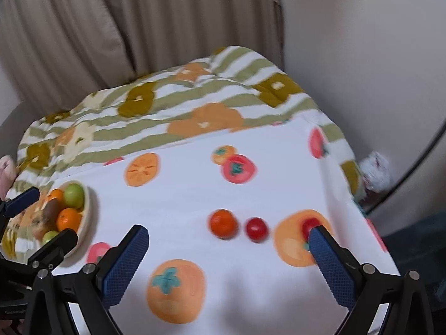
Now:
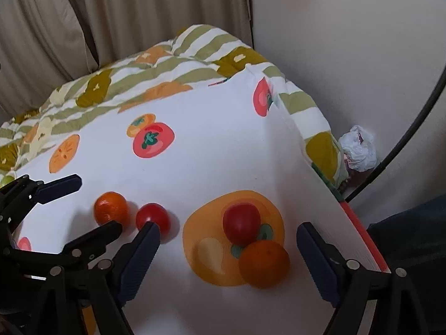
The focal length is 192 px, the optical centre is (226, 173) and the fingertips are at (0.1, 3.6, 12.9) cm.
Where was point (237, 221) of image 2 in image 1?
[308, 228]
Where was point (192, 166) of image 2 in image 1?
[274, 192]
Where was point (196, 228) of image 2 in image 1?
[282, 232]
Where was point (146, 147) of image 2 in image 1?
[235, 175]
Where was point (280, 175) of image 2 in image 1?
[333, 202]
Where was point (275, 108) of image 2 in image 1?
[328, 156]
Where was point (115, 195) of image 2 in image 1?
[227, 212]
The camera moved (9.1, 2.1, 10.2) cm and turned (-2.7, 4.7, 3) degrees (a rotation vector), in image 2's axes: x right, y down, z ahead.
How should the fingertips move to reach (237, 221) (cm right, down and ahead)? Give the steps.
In image 1: (308, 228)
Lens distortion: too large to triangulate
Estimated depth ≈ 14.2 cm
Right of the camera ≈ 0.8 cm
Down from the camera ≈ 3.7 cm
From the fingertips = (right, down, depth) - fingertips = (0.8, 3.7, 14.2) - (0.1, 3.6, 12.9) = (0.7, 0.1, 1.3) cm
Is that point where the fingertips would close? maybe
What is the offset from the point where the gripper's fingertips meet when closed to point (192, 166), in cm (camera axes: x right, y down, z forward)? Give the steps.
In image 1: (274, 192)
Lens distortion: small
Without the rotation = (274, 192) rotated by (2.7, -4.7, -3) degrees = (258, 181)
Parallax in x = 258 - 192 = 66 px
Pixels from centre = 258 - 226 = 32 px
Depth = (focal length · move right - pixels from centre · move ahead) / parallax = (192 · 9.1 - 32 · 10.2) / 66 = (1747.2 - 326.4) / 66 = 1420.8 / 66 = 21.5 cm
Right of the camera = (x - centre x) · depth / focal length = (192 - 226) · 21.5 / 192 = -3.8 cm
Down from the camera = (y - centre y) · depth / focal length = (166 - 173) · 21.5 / 192 = -0.8 cm
From the fingertips = (right, down, depth) - fingertips = (-3.8, -0.8, 21.5) - (0.1, 3.6, 12.9) = (-3.9, -4.4, 8.6) cm
Is that point where the fingertips would close? no
